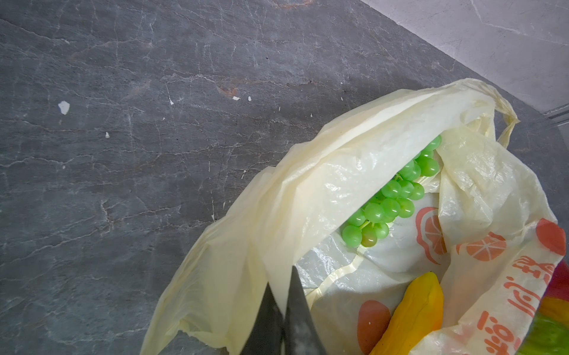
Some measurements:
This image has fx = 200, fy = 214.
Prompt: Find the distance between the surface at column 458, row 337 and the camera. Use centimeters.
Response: 15.0 centimeters.

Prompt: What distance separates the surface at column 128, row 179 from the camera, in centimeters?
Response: 15.1 centimeters.

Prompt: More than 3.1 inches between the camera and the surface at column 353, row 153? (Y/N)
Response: Y.

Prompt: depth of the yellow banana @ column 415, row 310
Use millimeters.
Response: 182 millimeters.

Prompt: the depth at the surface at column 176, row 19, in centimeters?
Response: 20.6 centimeters.

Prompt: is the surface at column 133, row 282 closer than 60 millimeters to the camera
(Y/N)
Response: N.

